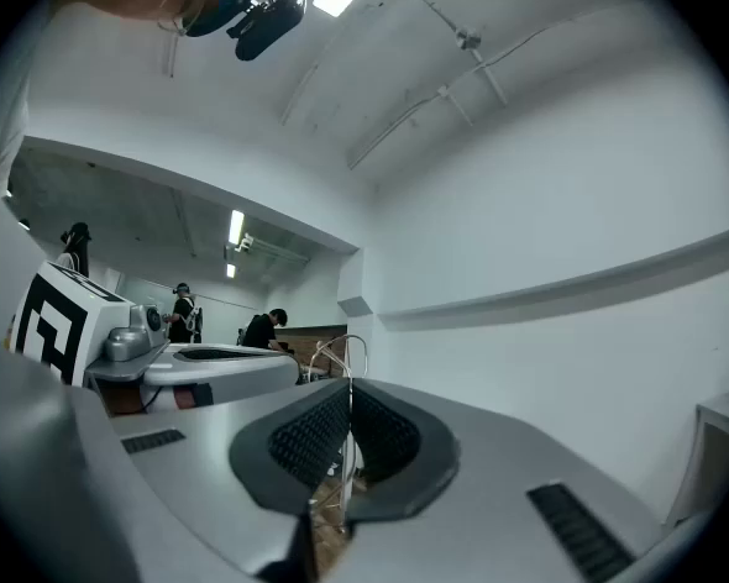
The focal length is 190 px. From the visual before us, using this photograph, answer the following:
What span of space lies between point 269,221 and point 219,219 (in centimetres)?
304.9

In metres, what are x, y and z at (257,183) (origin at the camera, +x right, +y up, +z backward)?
(-0.867, 0.884, -1.265)

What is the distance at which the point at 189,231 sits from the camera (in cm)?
362.1

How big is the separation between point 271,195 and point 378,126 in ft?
4.572

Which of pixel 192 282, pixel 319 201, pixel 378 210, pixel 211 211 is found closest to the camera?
pixel 319 201

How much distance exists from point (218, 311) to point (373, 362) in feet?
19.107

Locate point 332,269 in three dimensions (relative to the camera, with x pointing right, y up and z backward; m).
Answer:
(-0.466, 0.321, -2.723)

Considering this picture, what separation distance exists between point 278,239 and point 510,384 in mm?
4291

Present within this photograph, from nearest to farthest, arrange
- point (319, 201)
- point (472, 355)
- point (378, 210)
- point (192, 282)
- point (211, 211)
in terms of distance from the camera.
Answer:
point (472, 355) → point (319, 201) → point (378, 210) → point (211, 211) → point (192, 282)

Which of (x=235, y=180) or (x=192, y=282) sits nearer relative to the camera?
(x=235, y=180)

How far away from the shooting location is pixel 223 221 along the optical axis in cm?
333.8

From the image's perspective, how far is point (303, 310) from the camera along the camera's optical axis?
3.161 metres

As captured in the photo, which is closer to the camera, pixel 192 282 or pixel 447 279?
pixel 447 279

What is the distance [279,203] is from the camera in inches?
53.86

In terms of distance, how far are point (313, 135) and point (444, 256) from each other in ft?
6.575

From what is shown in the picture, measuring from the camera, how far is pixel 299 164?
155.8 centimetres

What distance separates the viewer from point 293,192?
1.468 metres

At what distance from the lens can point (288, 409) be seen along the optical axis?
0.224 ft

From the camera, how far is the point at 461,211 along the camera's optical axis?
1.224 m

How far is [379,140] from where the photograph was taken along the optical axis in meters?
1.602

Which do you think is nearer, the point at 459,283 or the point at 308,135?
the point at 459,283

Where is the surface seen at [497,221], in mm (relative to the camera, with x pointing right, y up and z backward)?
(837, 435, -1000)

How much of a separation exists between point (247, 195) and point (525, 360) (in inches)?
84.71
